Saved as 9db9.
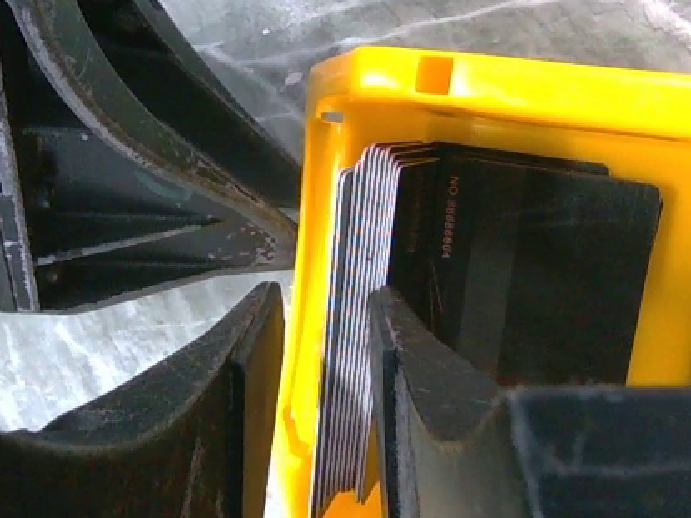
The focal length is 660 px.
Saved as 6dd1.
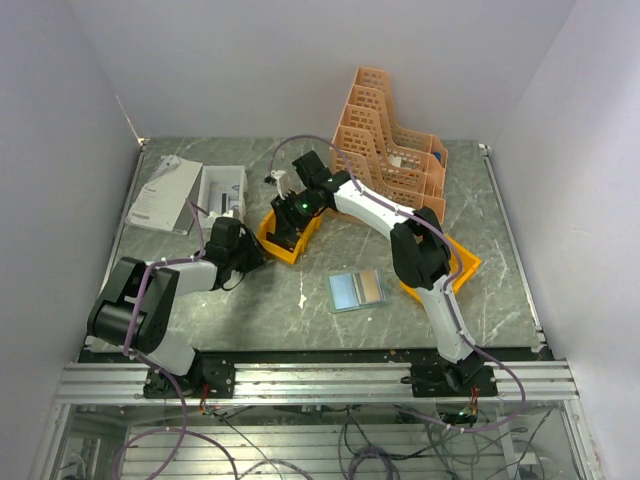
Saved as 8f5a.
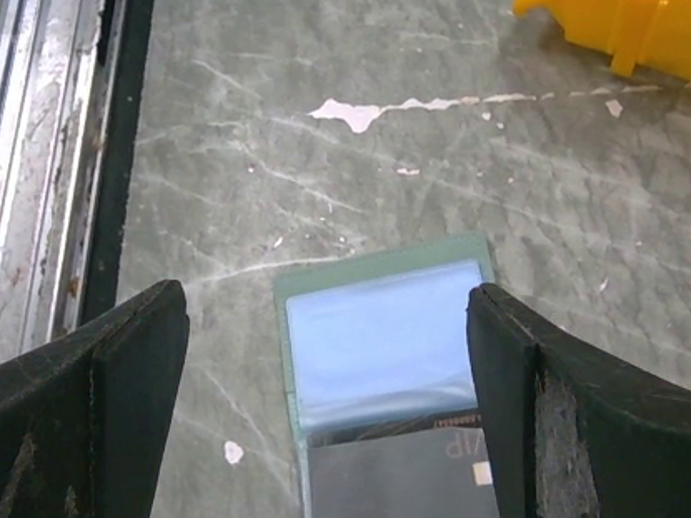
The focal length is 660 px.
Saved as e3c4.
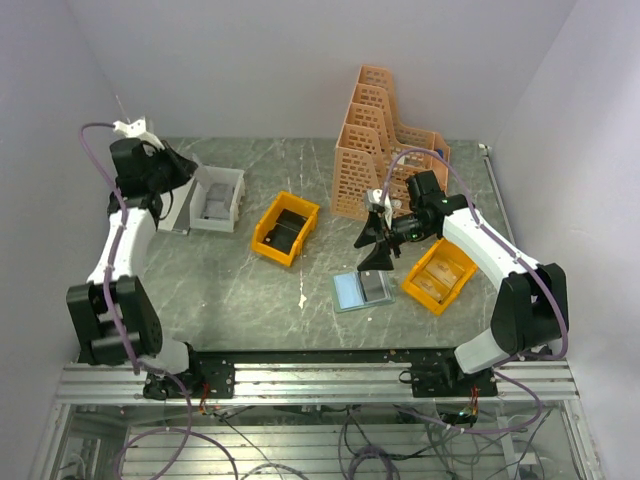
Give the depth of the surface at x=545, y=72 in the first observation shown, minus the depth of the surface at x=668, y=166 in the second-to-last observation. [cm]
-19 centimeters
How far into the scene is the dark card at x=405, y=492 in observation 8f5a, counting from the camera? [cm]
27 centimeters
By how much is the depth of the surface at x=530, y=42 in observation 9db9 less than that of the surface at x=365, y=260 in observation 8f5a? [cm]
13 centimeters
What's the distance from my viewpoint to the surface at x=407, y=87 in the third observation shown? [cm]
33 centimeters
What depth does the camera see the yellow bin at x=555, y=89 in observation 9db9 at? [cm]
11 centimeters
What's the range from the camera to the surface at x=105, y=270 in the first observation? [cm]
18 centimeters
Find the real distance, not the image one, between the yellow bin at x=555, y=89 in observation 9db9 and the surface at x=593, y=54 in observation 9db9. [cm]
8 centimeters
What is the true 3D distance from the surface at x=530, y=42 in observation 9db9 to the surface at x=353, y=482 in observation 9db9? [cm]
13 centimeters
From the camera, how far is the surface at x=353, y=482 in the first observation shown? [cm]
17 centimeters
